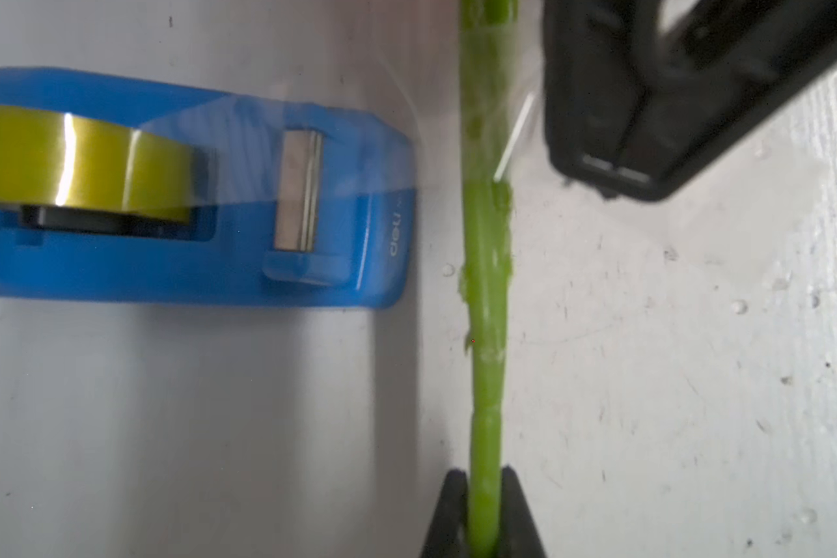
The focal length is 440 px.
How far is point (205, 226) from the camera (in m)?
0.11
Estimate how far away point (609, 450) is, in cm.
11.9
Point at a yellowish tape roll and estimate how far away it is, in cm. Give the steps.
Pixel: (22, 155)
Edges: (66, 206), (74, 115)
Size in pixels = √((74 - 66)² + (206 - 115)²) = 91 px
Actual size ≈ 1.8 cm
Distance = focal length · actual size / size in pixels = 440 · 1.8 / 91 = 8.7 cm
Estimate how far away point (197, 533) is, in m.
0.14
